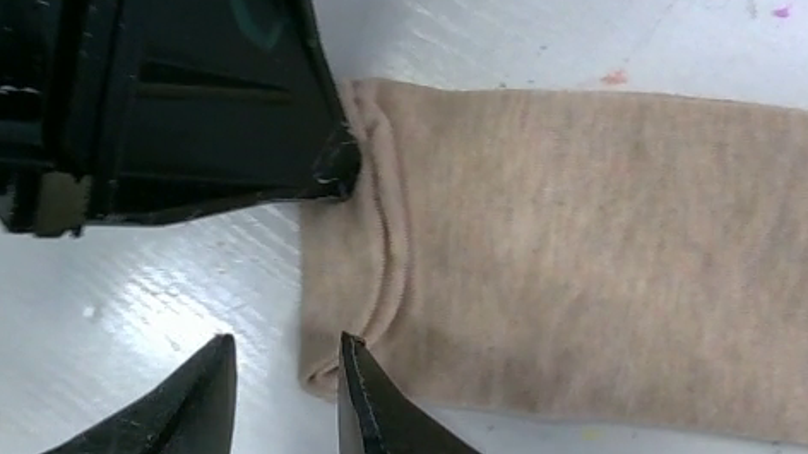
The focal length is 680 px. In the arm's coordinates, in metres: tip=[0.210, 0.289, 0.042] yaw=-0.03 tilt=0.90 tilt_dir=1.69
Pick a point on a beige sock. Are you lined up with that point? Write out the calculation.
Beige sock: at (605, 257)
Spot straight below the gripper: (312, 342)
Error right in the picture ≈ 0.074 m
Error up in the picture ≈ 0.022 m
Picture right, in the arm's axes = (cos(yaw), sin(yaw)) = (cos(-0.03), sin(-0.03)) = (1.000, -0.030)
Picture up, in the arm's axes = (-sin(yaw), cos(yaw)) = (0.030, 1.000)
Move = error right × picture right + error up × picture up = 0.074 × (1.000, -0.030) + 0.022 × (0.030, 1.000) = (0.075, 0.020) m
New position = tip + move = (0.210, 0.289) + (0.075, 0.020) = (0.285, 0.309) m
Distance to move = √(0.075² + 0.020²) = 0.078 m
Lined up (within 0.02 m)? 0.078 ≥ 0.02, so no
